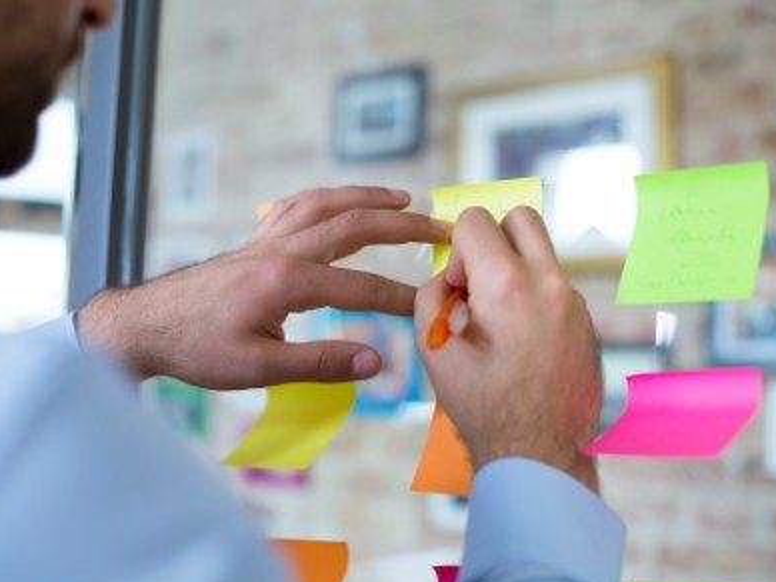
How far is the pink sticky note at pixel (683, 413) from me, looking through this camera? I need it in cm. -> 72.2
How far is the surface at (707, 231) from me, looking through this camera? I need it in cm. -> 72.3
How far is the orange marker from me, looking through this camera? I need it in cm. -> 71.9
